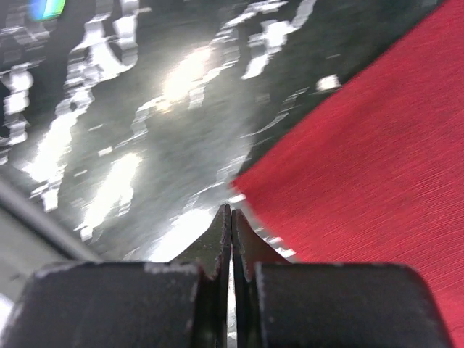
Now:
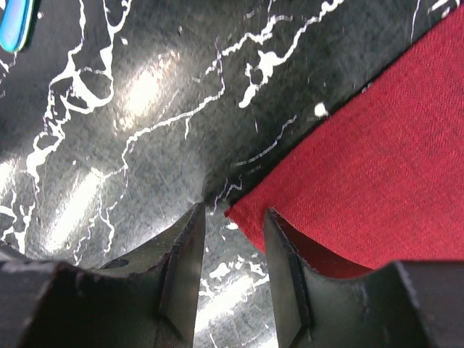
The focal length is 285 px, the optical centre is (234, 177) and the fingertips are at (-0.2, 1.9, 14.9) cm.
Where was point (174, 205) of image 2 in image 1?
[187, 172]
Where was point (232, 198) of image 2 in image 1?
[241, 168]
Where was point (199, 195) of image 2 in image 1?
[211, 163]
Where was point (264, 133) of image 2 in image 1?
[275, 104]
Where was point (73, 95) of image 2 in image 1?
[90, 64]
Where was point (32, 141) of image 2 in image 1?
[55, 108]
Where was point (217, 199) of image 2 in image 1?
[227, 169]
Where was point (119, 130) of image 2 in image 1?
[137, 96]
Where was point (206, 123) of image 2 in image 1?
[218, 93]
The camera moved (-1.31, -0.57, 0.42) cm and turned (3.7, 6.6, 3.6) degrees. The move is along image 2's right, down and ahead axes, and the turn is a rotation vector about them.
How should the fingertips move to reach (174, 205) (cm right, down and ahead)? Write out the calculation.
Match in image 1: (187, 172)
Lens distortion: small
Without the rotation = (187, 172) rotated by (-3.7, -6.6, -3.6) degrees = (153, 195)
Shift in x = 153 − 174 = -21 px
Pixels from centre = 153 − 234 = -81 px
Depth = (focal length × move right − pixels from centre × move ahead) / shift = (285 × (-1.31) − (-81) × 0.42) / (-21) = (-373.35 − (-34.02)) / (-21) = -339.33 / (-21) = 16.2 cm
Right of the camera = (x − centre x) × depth / focal length = (174 − 234) × 16.2 / 285 = -3.4 cm
Down from the camera = (y − centre y) × depth / focal length = (205 − 177) × 16.2 / 285 = 1.6 cm
Offset = (right, down, depth) − fingertips = (-3.4, 1.6, 16.2) − (-0.2, 1.9, 14.9) = (-3.2, -0.3, 1.3) cm
Between the fingers? maybe
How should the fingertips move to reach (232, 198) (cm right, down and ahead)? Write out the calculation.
Match in image 1: (241, 168)
Lens distortion: small
Without the rotation = (241, 168) rotated by (-3.7, -6.6, -3.6) degrees = (208, 187)
Shift in x = 208 − 232 = -24 px
Pixels from centre = 208 − 234 = -26 px
Depth = (focal length × move right − pixels from centre × move ahead) / shift = (285 × (-1.31) − (-26) × 0.42) / (-24) = (-373.35 − (-10.92)) / (-24) = -362.43 / (-24) = 15.1 cm
Right of the camera = (x − centre x) × depth / focal length = (232 − 234) × 15.1 / 285 = -0.1 cm
Down from the camera = (y − centre y) × depth / focal length = (198 − 177) × 15.1 / 285 = 1.1 cm
Offset = (right, down, depth) − fingertips = (-0.1, 1.1, 15.1) − (-0.2, 1.9, 14.9) = (0.1, -0.8, 0.2) cm
Between the fingers? maybe
